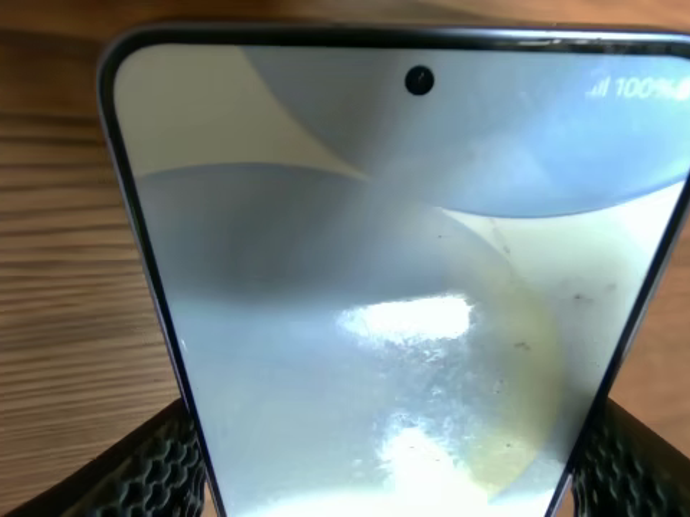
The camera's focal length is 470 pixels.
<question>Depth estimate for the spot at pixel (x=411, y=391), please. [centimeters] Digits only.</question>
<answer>8.2</answer>
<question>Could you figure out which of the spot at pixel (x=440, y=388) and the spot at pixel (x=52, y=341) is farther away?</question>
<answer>spot at pixel (x=52, y=341)</answer>
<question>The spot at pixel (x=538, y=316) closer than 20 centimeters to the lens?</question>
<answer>yes</answer>
